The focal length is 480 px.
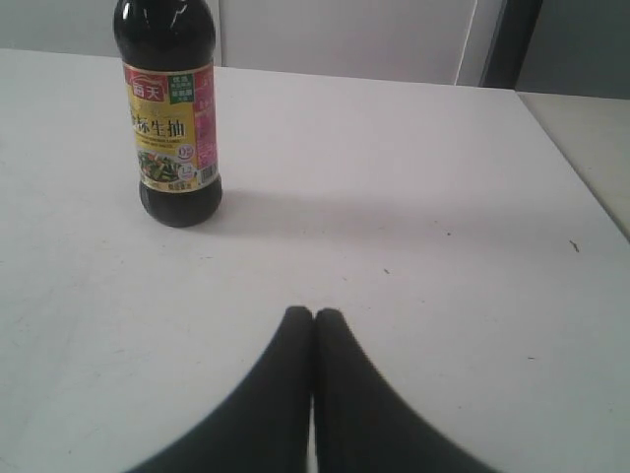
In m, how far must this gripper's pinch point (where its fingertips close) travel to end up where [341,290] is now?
0.234

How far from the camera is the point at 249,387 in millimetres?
81

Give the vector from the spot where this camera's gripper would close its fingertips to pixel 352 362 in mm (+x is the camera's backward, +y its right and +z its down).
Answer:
(30, 8, -5)

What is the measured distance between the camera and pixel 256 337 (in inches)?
12.39

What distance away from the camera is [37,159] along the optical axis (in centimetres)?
47.8

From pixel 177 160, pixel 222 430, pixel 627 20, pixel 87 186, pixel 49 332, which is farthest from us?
pixel 627 20

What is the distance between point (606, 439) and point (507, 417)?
0.053m

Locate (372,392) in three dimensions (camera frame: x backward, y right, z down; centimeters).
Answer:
(-8.0, 1.0, 2.9)

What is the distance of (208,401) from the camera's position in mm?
277

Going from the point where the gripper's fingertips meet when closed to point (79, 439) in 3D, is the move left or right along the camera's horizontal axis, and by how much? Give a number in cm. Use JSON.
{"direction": "left", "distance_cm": 12.2}

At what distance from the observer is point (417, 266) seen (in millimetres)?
376

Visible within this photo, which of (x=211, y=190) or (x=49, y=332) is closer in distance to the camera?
(x=49, y=332)

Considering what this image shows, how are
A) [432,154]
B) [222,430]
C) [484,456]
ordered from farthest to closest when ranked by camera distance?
[432,154] → [484,456] → [222,430]

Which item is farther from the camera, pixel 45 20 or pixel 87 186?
pixel 45 20

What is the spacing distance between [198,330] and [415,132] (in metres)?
0.354

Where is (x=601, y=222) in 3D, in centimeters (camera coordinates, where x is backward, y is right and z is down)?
(-43.6, 25.6, 0.6)

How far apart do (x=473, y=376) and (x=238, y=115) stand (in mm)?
398

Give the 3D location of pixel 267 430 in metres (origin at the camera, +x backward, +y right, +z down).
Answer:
(-0.068, -0.006, 0.030)

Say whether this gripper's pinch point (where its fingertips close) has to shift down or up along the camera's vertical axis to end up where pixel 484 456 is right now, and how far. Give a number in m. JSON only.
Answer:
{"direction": "down", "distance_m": 0.095}

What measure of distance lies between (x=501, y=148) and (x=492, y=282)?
0.225 metres

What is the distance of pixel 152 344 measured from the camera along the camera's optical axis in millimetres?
307

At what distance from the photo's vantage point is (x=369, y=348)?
12.24 inches

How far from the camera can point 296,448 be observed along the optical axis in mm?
64

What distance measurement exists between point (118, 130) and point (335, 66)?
0.570m

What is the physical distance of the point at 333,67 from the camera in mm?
998

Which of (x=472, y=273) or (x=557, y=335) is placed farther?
(x=472, y=273)

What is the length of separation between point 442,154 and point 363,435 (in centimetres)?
48.3
